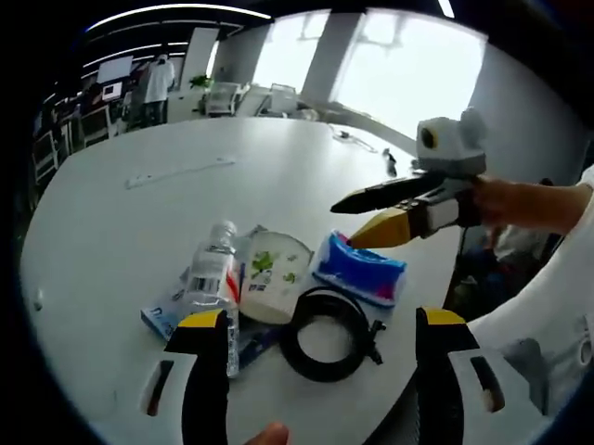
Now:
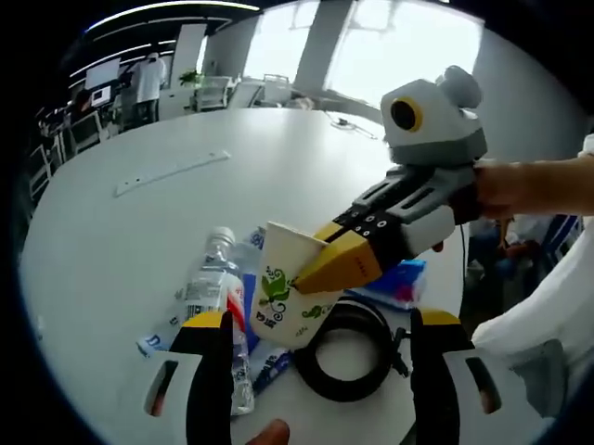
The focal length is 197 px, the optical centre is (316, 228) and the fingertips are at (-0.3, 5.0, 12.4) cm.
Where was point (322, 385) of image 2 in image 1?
[303, 365]
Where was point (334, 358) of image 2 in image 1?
[314, 341]
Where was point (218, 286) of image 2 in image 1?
[221, 265]
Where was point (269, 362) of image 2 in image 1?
[256, 338]
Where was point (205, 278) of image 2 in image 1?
[210, 257]
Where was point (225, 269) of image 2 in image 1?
[227, 252]
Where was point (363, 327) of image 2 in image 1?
[341, 316]
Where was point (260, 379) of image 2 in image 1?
[246, 351]
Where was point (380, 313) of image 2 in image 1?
[359, 306]
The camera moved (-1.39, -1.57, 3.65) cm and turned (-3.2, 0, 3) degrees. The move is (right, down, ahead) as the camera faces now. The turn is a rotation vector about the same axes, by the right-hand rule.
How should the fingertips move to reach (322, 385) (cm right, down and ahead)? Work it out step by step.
In image 1: (303, 365)
Lens distortion: too large to triangulate
Estimated depth ≈ 14.1 cm
Right of the camera ≈ 0.6 cm
Down from the camera ≈ 14.6 cm
From the fingertips = (right, down, depth) - fingertips = (0.6, 14.6, 14.1) - (-0.3, 5.0, 12.4) = (0.9, 9.6, 1.7) cm
Is that point where the fingertips would close? no
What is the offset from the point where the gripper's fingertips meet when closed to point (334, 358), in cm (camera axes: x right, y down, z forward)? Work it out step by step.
In image 1: (314, 341)
Lens distortion: too large to triangulate
Estimated depth ≈ 17.0 cm
Right of the camera ≈ 1.9 cm
Down from the camera ≈ 13.3 cm
From the fingertips = (right, down, depth) - fingertips = (1.9, 13.3, 17.0) - (-0.3, 5.0, 12.4) = (2.2, 8.3, 4.6) cm
Is that point where the fingertips would close? no
